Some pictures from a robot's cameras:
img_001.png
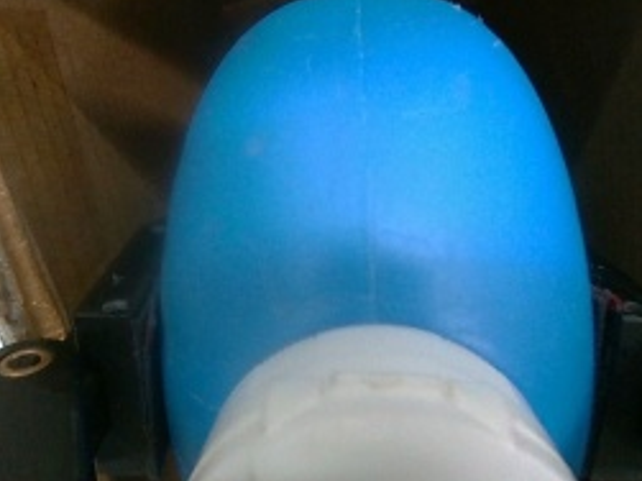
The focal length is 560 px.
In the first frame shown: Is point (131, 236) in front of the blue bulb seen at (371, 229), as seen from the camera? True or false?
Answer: False
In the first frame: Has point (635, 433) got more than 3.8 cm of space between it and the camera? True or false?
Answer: True
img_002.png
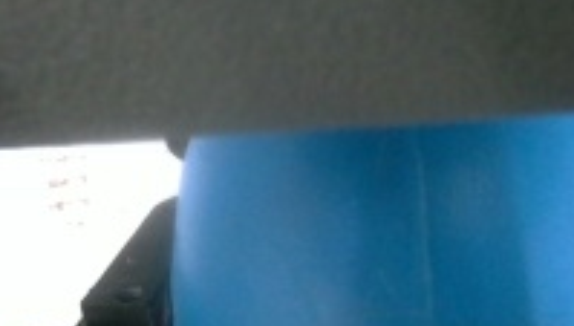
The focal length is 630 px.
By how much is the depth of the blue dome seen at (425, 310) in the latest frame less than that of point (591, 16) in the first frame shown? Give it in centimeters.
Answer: 4.1 cm
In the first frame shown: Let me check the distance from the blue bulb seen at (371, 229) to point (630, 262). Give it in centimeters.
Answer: 5.4 cm
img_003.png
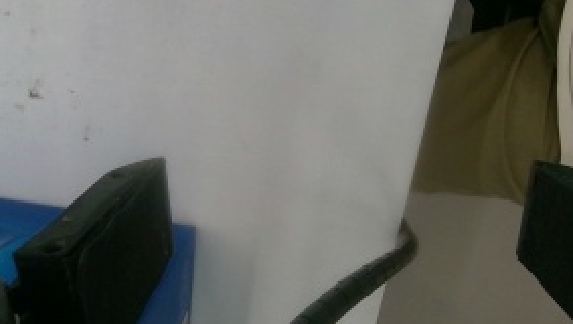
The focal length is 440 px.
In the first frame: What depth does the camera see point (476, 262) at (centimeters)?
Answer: 6.5 cm
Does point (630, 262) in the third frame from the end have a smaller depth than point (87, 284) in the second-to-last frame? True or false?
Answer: True
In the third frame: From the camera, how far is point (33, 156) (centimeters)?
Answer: 30.5 cm
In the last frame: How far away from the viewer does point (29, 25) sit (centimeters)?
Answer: 28.4 cm
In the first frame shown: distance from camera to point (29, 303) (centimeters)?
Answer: 6.7 cm
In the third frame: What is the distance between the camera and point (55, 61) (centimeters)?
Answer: 28.9 cm
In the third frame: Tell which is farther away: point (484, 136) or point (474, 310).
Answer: Point (474, 310)
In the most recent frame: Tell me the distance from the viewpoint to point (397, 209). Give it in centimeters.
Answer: 30.5 cm
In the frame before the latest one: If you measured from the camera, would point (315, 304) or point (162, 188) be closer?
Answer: Point (315, 304)
